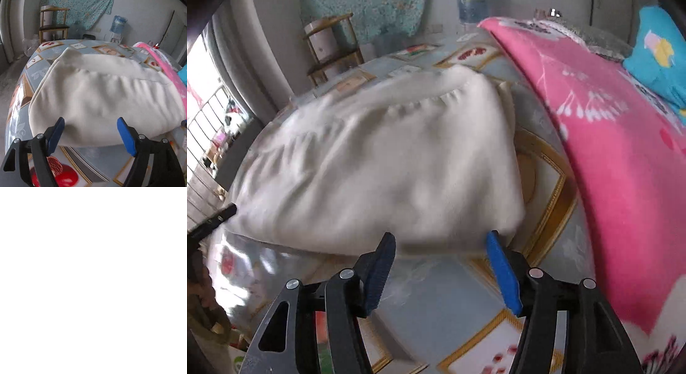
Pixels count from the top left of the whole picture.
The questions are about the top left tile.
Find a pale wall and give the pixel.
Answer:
(140,17)

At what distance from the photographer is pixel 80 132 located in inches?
4.48

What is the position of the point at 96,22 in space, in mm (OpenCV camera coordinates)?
(68, -1362, 1289)

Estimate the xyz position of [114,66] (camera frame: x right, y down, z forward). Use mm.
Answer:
(56, -74, 226)

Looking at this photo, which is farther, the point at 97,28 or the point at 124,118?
the point at 97,28

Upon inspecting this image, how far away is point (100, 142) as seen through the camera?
115mm

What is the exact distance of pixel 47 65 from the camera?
0.711ft

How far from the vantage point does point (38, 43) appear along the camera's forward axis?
3.145 ft

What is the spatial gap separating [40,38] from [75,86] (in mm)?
1163

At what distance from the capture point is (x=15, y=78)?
687 mm

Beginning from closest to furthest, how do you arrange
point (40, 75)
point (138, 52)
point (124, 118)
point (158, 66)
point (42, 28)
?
1. point (124, 118)
2. point (40, 75)
3. point (158, 66)
4. point (138, 52)
5. point (42, 28)

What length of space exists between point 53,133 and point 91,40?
0.478 metres

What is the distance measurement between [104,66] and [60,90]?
0.134 m

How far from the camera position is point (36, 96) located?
11.7cm

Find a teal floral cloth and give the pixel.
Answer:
(89,11)

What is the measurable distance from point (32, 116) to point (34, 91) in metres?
0.083

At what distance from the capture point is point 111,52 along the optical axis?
1.198ft

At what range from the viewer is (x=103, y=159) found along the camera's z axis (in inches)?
4.40

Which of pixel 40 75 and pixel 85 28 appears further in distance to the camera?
pixel 85 28

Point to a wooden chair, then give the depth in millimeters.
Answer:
(53, 27), 802 millimeters
